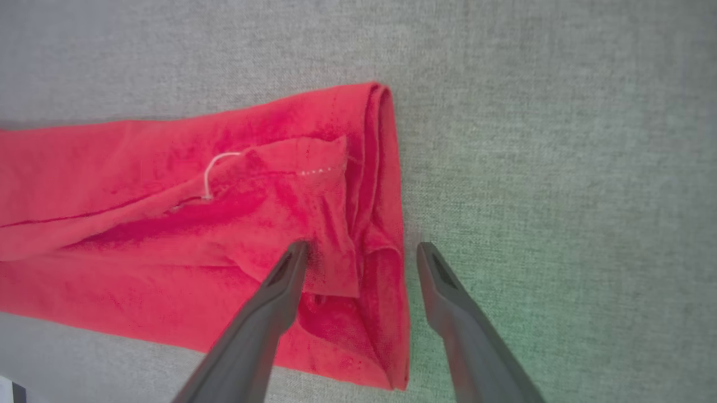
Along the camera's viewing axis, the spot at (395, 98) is 109mm out.
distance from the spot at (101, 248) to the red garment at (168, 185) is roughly 53mm
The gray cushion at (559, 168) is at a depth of 96mm.
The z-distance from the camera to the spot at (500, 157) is 101mm.
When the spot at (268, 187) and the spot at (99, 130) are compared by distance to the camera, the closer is the spot at (268, 187).
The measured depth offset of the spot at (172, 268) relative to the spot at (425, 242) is 23mm.
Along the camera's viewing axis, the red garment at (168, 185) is 124mm out.
